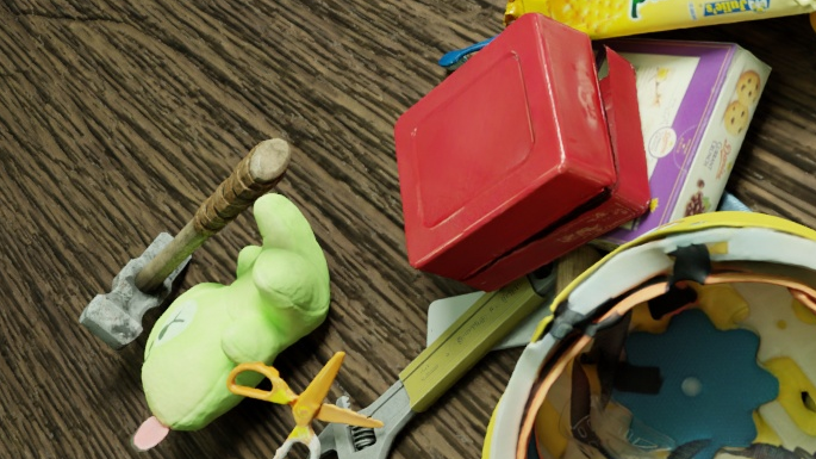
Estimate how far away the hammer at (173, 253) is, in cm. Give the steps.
Opposite edges: (286, 141), (97, 338)
Physical size across the line of sight ~ 22.0 cm
Apparent size = sqrt((286 - 97)**2 + (338 - 141)**2) = 273 px
Focal length ~ 1090 px
Distance from the camera = focal length * physical size / apparent size = 1090 * 22.0 / 273 = 87.8 cm
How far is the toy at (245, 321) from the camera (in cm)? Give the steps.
Opposite edges: (313, 233), (134, 444)
Physical size across the line of sight ~ 22.4 cm
Apparent size = sqrt((313 - 134)**2 + (444 - 233)**2) = 277 px
Distance from the camera = focal length * physical size / apparent size = 1090 * 22.4 / 277 = 88.1 cm
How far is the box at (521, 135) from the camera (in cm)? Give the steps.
Opposite edges: (523, 15), (521, 277)
Physical size across the line of sight ~ 17.2 cm
Apparent size = sqrt((523 - 521)**2 + (277 - 15)**2) = 262 px
Distance from the camera = focal length * physical size / apparent size = 1090 * 17.2 / 262 = 71.6 cm
